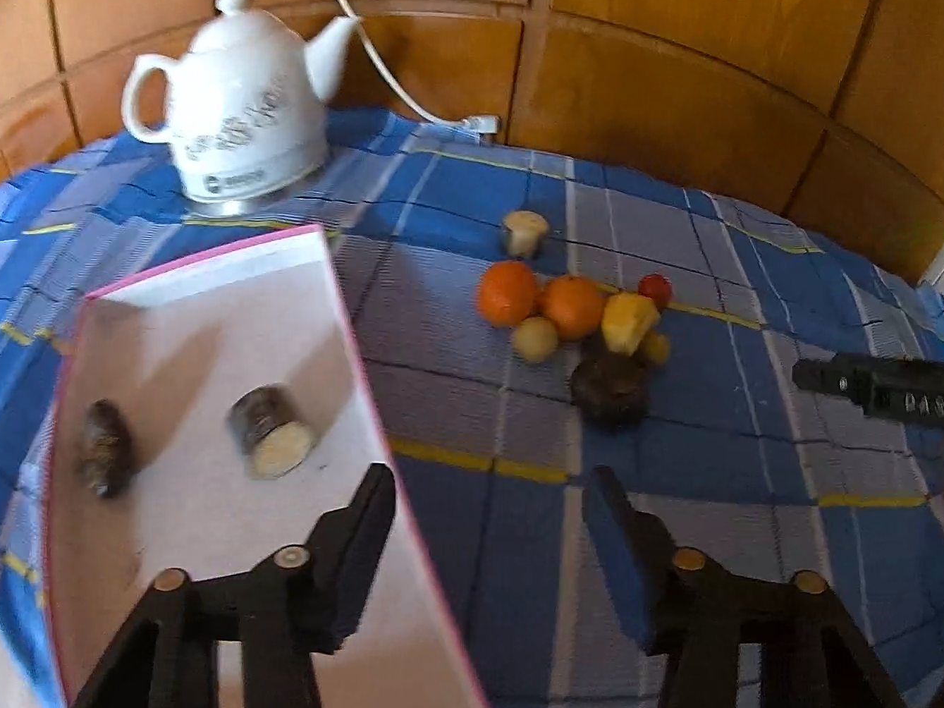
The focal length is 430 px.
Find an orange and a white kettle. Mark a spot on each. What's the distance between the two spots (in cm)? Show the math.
Orange: pixel (509, 289), depth ≈ 24.6 cm
White kettle: pixel (242, 130), depth ≈ 26.3 cm
Gap in the image plane ≈ 24.5 cm
Depth gap = 26.3 − 24.6 = 1.7 cm
Straight-line distance = √(gap in the image plane² + depth gap²) = √(24.5² + 1.7²) = 24.6 cm
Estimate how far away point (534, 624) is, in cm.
16.0
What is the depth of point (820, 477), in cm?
22.5
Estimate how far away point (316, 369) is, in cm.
22.4
